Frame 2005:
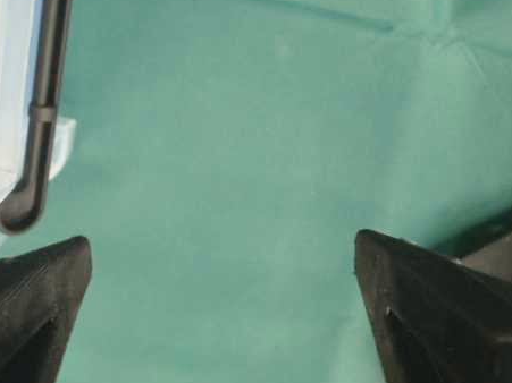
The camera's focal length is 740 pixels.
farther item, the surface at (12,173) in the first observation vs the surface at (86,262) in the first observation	the surface at (12,173) in the first observation
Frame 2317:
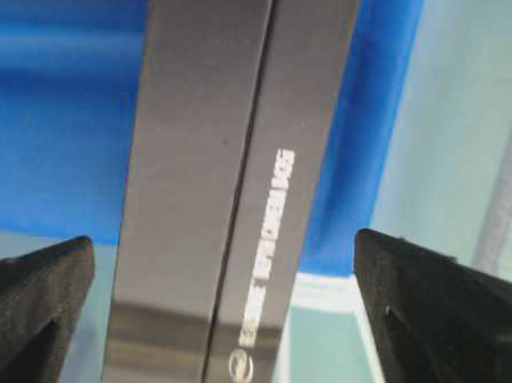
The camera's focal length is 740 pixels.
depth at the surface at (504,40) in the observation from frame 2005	0.349 m
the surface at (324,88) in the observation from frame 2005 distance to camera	0.358 m
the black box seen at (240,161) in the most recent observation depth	0.207 m
